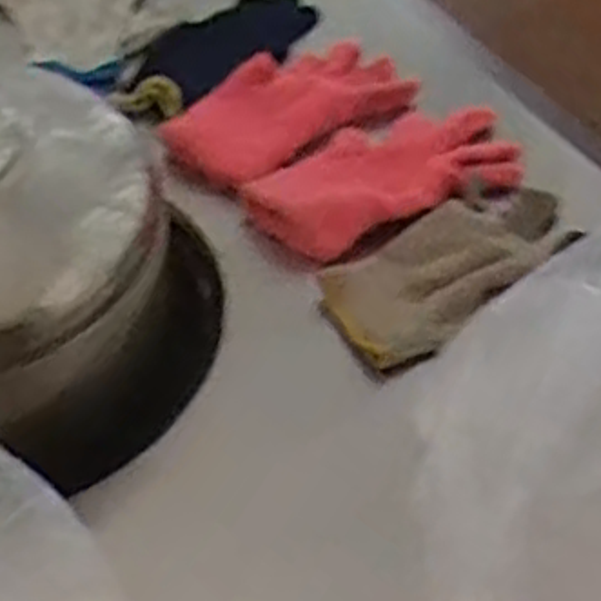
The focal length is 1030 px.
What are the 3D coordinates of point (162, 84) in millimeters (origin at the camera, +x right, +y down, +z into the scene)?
(-93, -147, 713)

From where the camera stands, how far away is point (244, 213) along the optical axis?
25.87 inches

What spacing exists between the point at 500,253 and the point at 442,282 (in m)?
0.04

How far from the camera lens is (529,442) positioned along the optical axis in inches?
16.46

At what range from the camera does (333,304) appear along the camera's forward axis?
611mm

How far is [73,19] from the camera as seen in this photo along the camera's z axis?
776mm

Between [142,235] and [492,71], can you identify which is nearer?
[142,235]

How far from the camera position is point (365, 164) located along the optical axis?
2.223 feet

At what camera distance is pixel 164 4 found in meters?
0.81

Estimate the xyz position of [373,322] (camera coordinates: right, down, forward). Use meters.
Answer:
(0.043, 0.013, 0.606)

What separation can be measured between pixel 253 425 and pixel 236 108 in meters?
0.26

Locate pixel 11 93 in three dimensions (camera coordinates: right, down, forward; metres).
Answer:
(-0.148, -0.107, 0.545)

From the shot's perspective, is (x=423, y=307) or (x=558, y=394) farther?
(x=423, y=307)

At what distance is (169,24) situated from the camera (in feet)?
2.66

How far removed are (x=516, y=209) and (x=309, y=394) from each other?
7.59 inches

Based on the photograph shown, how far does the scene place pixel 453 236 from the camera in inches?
25.30

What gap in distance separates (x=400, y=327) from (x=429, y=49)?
64.7 cm

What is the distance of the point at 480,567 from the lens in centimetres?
40.9

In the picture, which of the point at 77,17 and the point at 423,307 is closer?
the point at 423,307

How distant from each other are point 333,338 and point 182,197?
148 mm

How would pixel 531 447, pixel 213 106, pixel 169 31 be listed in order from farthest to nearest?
1. pixel 169 31
2. pixel 213 106
3. pixel 531 447

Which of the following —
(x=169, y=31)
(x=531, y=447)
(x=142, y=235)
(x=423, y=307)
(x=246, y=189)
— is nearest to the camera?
(x=531, y=447)

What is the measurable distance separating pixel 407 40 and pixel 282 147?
0.52 m
